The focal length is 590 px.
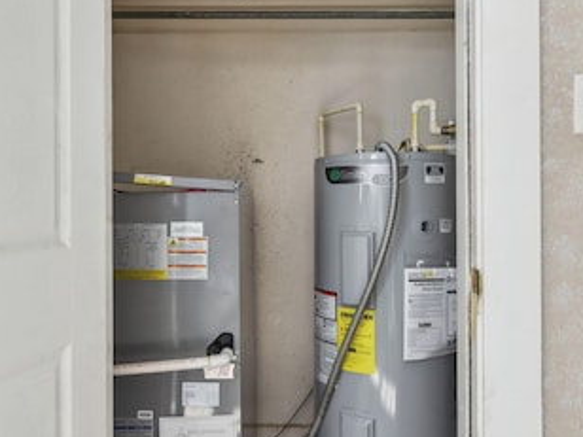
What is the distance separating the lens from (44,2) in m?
0.94

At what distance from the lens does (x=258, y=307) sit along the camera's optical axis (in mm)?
2363

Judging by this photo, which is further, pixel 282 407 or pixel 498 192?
pixel 282 407

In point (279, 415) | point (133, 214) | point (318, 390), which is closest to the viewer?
point (133, 214)

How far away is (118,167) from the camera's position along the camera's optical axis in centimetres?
232

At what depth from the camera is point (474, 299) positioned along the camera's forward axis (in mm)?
1148

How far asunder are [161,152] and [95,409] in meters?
1.44

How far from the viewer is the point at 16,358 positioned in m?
0.86

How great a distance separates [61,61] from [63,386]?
0.54 meters

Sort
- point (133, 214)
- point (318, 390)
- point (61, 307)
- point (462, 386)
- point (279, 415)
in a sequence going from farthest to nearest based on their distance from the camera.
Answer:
point (279, 415), point (318, 390), point (133, 214), point (462, 386), point (61, 307)

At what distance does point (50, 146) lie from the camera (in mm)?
951

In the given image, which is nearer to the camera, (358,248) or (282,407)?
(358,248)

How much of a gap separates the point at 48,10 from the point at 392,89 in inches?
62.5

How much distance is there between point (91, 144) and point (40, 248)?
0.74 feet

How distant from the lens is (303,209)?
7.71 feet

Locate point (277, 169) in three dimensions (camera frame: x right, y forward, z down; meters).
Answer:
(-0.06, 2.35, -0.20)

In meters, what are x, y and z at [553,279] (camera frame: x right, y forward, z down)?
(0.51, 1.13, 0.12)

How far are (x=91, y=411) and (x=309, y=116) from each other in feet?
5.04

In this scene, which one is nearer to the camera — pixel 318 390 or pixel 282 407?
pixel 318 390

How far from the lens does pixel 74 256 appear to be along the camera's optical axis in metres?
1.02

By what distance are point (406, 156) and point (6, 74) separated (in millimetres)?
1193

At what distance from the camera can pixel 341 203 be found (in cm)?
186

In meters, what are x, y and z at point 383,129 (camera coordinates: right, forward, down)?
(0.37, 2.32, -0.35)
